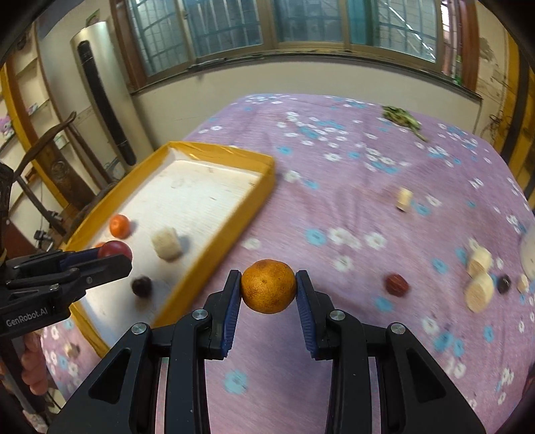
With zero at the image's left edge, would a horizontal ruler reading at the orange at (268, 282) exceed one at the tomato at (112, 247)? yes
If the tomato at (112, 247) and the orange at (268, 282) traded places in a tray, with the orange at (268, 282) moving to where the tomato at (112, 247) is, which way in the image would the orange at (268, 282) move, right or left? left
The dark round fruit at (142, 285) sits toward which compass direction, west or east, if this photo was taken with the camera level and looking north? west
